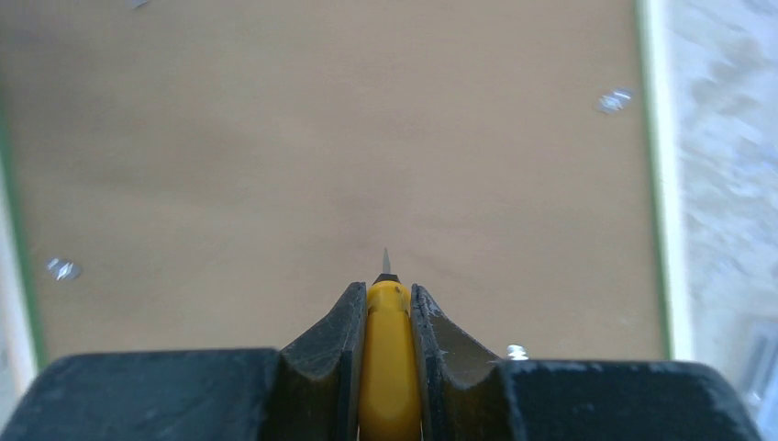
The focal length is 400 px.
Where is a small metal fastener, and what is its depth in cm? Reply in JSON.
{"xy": [61, 266], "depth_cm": 26.2}
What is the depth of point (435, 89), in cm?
26.4
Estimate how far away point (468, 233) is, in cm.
27.0
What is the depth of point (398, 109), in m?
0.264
